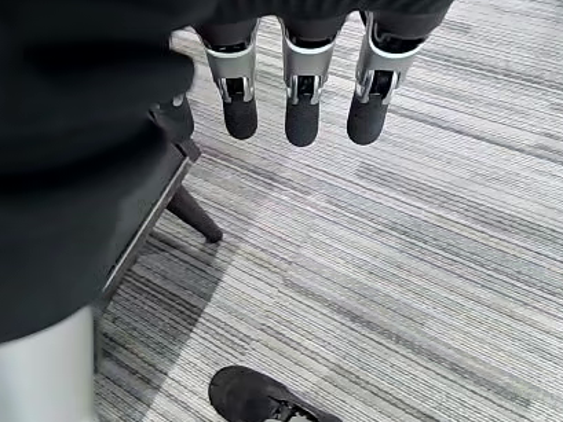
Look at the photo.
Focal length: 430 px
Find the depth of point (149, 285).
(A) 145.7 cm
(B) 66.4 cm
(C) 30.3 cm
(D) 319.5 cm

B

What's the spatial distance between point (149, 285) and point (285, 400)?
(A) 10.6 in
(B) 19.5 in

A

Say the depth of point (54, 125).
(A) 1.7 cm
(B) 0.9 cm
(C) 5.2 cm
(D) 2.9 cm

C

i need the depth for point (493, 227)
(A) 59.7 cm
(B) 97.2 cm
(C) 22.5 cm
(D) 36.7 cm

A

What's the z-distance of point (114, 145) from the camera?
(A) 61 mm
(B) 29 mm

A

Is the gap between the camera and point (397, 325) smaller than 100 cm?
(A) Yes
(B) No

A

